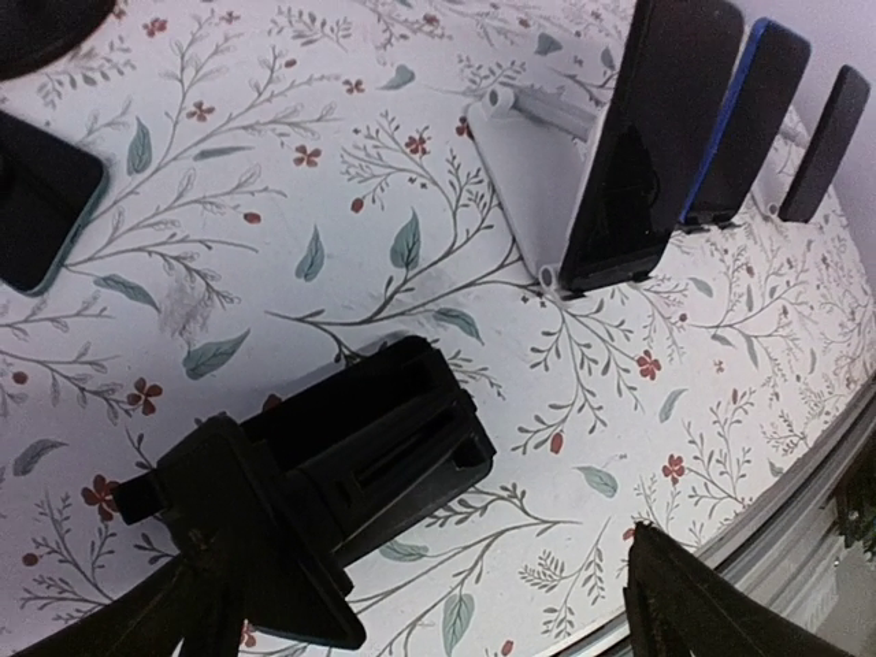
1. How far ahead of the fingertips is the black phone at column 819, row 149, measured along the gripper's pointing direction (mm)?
approx. 237 millimetres
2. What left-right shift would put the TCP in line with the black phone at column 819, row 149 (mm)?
right 305 millimetres
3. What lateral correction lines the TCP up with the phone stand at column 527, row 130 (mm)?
right 53 millimetres
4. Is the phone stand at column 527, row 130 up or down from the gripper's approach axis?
up
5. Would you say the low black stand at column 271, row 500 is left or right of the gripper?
left
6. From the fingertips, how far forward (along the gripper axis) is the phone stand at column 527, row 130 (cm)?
approx. 21.0 centimetres
